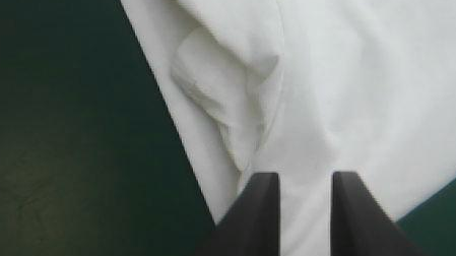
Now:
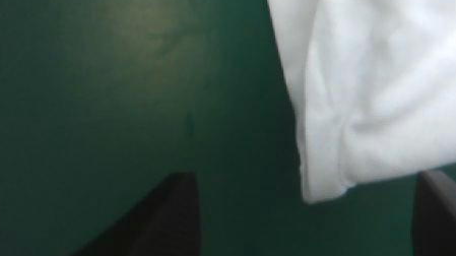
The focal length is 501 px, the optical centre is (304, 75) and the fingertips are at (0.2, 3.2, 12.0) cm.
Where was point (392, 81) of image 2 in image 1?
[287, 228]
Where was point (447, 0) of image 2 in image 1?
[304, 179]
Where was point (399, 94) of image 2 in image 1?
[293, 233]
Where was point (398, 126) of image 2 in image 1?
[296, 252]
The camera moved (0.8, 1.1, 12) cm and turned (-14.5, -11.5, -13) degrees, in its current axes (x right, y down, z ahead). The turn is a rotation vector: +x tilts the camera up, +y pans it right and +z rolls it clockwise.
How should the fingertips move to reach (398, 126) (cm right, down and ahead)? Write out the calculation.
Same point in image 1: (296, 252)
Lens distortion: small
Without the rotation = (296, 252) rotated by (14.5, 11.5, 13) degrees = (371, 125)
Parallax in x = 371 - 398 = -27 px
Pixels from centre = 371 - 304 = 67 px
Depth = (focal length * move right - pixels from centre * move ahead) / parallax = (501 * 0.8 - 67 * 12) / (-27) = (400.8 - 804) / (-27) = -403.2 / (-27) = 14.9 cm
Right of the camera = (x - centre x) * depth / focal length = (398 - 304) * 14.9 / 501 = 2.8 cm
Down from the camera = (y - centre y) * depth / focal length = (126 - 75) * 14.9 / 501 = 1.5 cm
From the fingertips = (right, down, depth) - fingertips = (2.8, 1.5, 14.9) - (0.2, 3.2, 12.0) = (2.6, -1.7, 2.9) cm
Is that point where the fingertips would close? no
